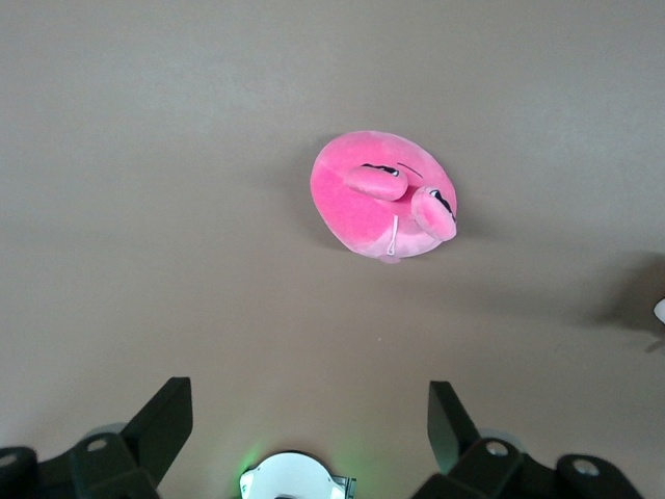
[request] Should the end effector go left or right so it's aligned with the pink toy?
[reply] Right.
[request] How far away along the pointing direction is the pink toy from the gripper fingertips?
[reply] Roughly 23.2 cm.
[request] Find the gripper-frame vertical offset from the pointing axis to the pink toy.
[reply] 9.7 cm up.
